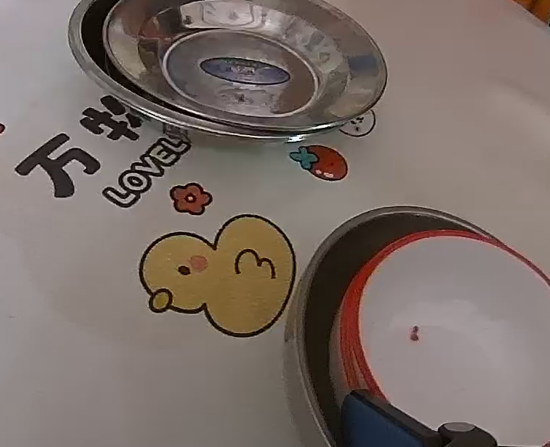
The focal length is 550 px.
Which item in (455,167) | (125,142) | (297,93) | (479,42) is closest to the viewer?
(125,142)

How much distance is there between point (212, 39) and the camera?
319 mm

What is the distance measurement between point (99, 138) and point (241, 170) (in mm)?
71

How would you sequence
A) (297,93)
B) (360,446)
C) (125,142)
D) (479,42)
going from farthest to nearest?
(479,42) → (297,93) → (125,142) → (360,446)

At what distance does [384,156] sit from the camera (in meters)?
0.31

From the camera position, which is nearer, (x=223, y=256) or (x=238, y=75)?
(x=223, y=256)

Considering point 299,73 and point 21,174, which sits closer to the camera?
point 21,174

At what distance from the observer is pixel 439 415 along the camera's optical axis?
0.581ft

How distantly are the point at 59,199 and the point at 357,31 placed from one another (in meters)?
0.20

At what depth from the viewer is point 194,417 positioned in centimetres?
18.5

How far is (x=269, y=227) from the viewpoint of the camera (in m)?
0.25

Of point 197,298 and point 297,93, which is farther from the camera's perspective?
point 297,93

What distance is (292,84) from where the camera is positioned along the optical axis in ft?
1.01

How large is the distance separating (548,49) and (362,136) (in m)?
0.36

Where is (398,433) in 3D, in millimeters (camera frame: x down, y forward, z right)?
(43, 108, 27)

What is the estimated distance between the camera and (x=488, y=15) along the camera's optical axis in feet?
1.73

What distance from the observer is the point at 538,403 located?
16.4cm

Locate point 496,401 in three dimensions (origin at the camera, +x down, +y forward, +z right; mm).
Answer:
(60, 176, 81)

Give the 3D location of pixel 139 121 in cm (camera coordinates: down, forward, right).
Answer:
(-5.3, 27.1, -6.8)

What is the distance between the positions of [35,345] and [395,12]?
1.328 ft

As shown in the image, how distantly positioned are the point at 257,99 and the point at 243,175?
0.168 feet

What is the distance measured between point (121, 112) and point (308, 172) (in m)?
0.10

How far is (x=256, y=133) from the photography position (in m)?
0.24
